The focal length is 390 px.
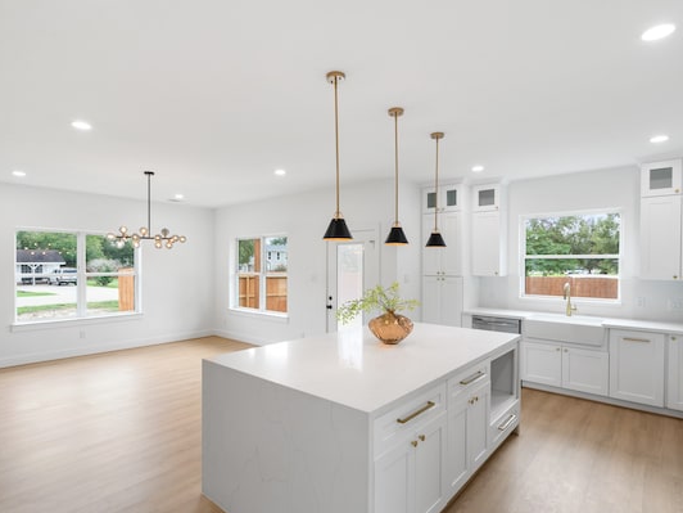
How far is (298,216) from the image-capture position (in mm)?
6361

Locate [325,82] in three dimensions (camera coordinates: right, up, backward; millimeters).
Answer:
(-100, 1086, -2440)

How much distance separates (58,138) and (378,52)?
3099 mm

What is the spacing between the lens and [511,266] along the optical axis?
208 inches

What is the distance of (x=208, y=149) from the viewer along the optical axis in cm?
389

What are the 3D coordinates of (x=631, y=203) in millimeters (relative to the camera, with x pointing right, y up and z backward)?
(3358, 608, -4460)

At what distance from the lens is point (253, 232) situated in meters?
7.20

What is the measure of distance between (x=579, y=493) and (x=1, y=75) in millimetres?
4486

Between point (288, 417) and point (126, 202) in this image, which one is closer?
point (288, 417)

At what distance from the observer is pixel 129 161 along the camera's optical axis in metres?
4.30

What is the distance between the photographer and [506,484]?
2.60 metres

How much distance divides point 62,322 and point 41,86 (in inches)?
189

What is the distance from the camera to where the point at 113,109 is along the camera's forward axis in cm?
288

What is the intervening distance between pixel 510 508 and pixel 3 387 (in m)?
5.63

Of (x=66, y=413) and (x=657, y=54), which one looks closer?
(x=657, y=54)

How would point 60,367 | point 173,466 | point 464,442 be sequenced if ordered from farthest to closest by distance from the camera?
point 60,367
point 173,466
point 464,442

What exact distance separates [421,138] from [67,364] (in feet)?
19.4

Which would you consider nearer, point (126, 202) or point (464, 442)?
point (464, 442)

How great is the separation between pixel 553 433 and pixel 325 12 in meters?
3.69

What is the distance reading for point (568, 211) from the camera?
16.0 ft

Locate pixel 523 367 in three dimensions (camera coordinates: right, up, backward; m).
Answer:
(2.19, -1.33, -4.60)

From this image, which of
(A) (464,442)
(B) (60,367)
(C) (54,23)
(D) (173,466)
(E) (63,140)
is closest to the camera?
(C) (54,23)

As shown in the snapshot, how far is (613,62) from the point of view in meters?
2.16
